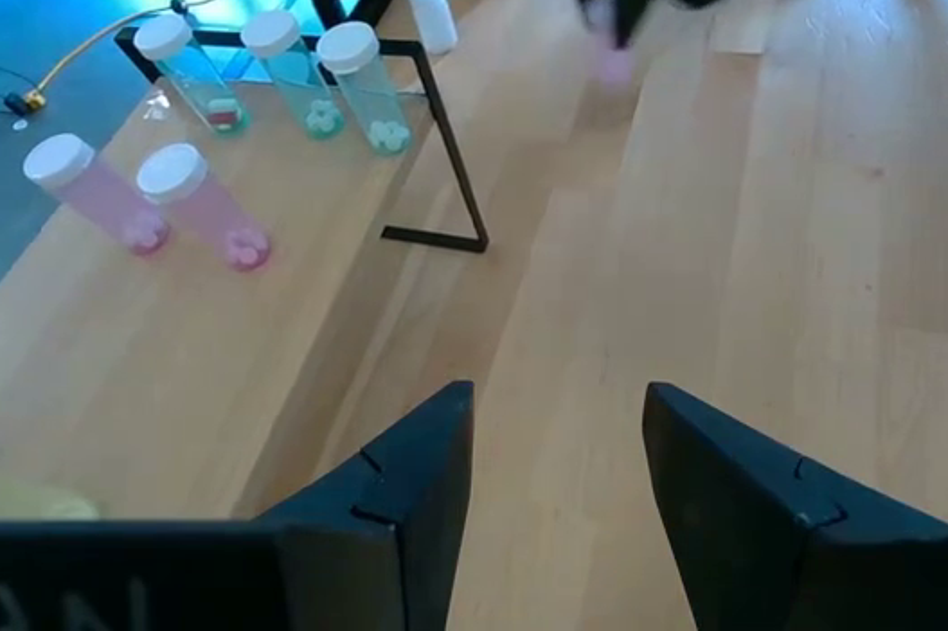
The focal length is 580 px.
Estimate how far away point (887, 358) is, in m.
0.357
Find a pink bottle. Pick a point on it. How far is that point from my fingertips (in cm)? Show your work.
Where the fingertips would meet: pixel (561, 414), depth ≈ 11.0 cm
Pink bottle: pixel (63, 166), depth ≈ 25.2 cm
Ahead = object depth - fingertip depth = 25.2 - 11.0 = 14.2 cm
Right of the fingertips ≈ -20.4 cm
Down from the fingertips ≈ -8.3 cm
Distance = √(ahead² + right² + down²) = √(14.2² + (-20.4)² + (-8.3)²) = 26.2 cm
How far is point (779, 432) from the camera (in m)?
0.347
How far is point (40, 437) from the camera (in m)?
0.258
